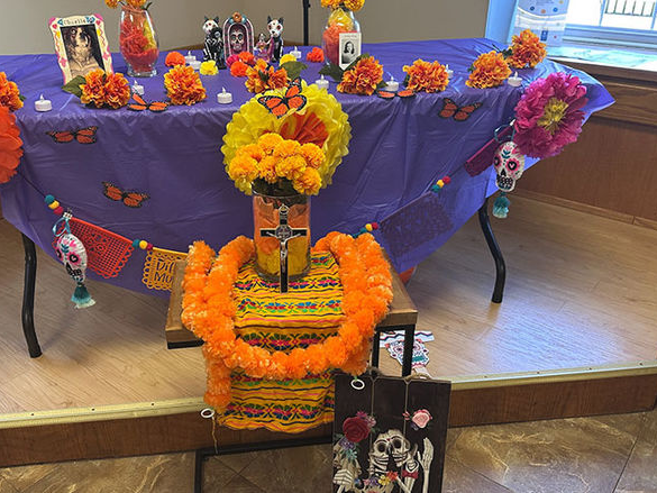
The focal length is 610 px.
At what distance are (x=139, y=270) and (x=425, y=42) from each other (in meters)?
1.59

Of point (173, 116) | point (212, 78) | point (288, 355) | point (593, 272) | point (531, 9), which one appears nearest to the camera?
point (288, 355)

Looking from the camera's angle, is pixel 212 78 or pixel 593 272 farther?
pixel 593 272

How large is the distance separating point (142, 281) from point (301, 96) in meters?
0.86

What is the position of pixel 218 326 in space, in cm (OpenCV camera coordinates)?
(-23, 16, 124)

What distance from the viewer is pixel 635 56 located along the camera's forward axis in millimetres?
2930

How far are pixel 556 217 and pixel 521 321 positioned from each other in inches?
37.4

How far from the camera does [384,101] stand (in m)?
1.83

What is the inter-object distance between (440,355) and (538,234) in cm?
105

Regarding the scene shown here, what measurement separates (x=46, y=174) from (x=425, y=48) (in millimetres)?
1569

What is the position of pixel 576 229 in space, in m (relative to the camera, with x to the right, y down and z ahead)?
(1.12, -0.08, 2.80)

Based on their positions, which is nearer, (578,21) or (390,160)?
(390,160)

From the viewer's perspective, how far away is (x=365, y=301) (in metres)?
1.29

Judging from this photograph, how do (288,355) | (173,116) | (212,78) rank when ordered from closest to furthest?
(288,355) < (173,116) < (212,78)

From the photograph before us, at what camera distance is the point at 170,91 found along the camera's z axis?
1.71 meters

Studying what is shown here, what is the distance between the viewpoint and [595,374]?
189cm

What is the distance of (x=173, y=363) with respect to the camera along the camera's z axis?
6.32ft

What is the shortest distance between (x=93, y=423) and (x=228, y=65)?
1292 mm

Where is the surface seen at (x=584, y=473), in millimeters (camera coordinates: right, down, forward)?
(720, 639, 1745)

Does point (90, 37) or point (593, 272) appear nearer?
point (90, 37)

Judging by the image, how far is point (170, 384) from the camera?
183 centimetres

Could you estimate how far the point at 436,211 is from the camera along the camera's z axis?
2.03 metres

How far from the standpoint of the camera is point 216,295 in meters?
1.29
